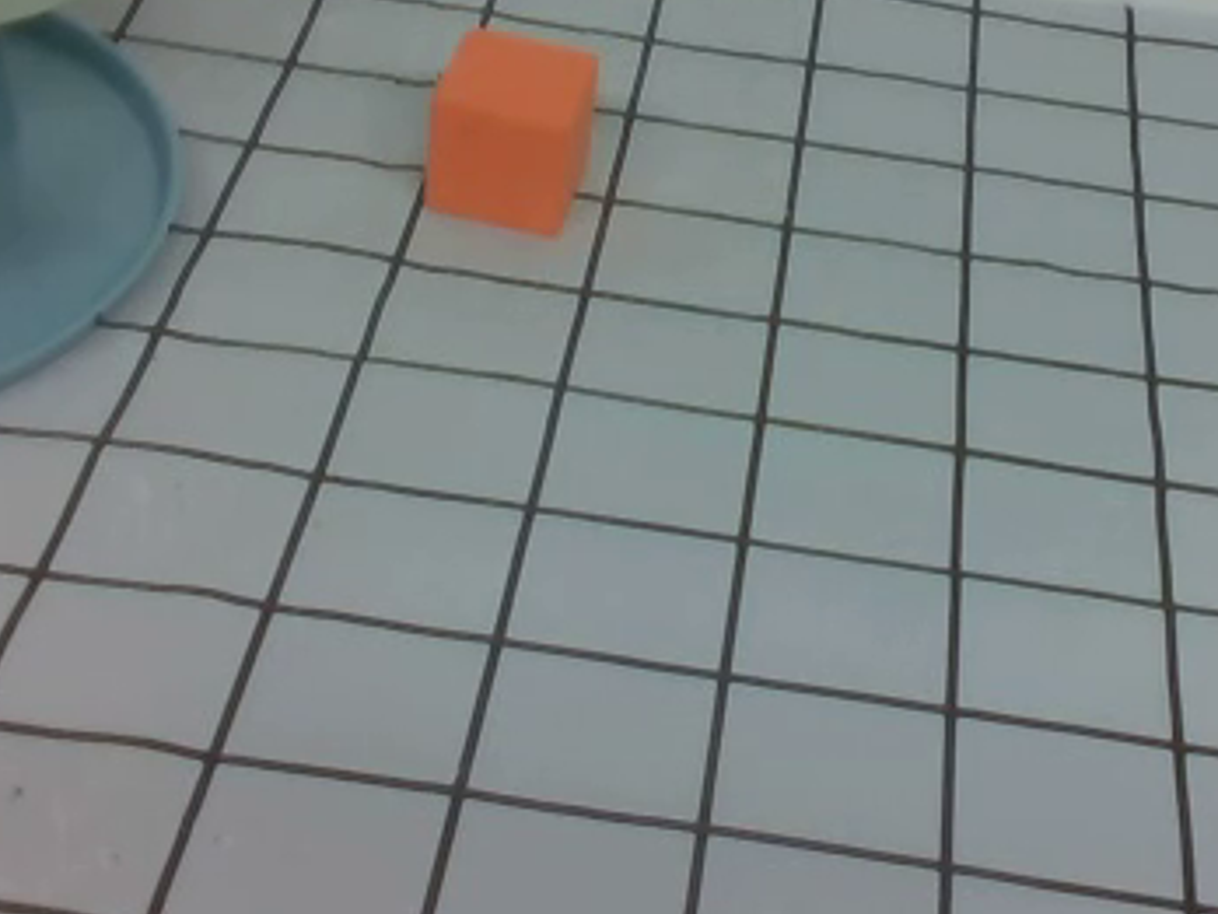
> is the orange block at <509, 131> thinner than 0.76 inches across
no
